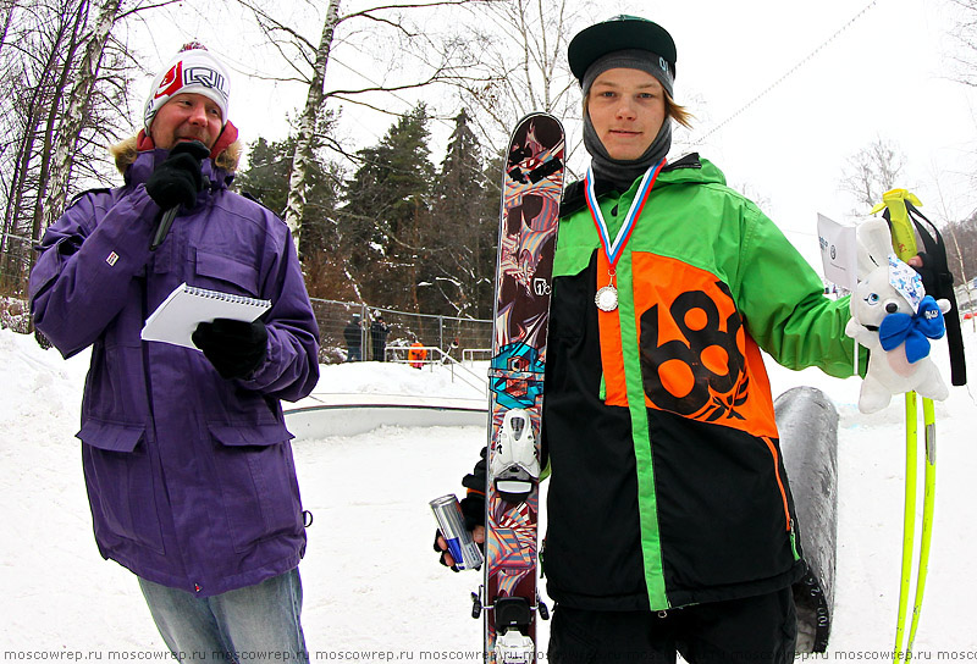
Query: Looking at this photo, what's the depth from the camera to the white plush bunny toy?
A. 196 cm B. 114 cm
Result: B
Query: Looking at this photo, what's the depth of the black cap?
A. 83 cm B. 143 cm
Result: B
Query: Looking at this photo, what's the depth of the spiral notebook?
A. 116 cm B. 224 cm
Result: A
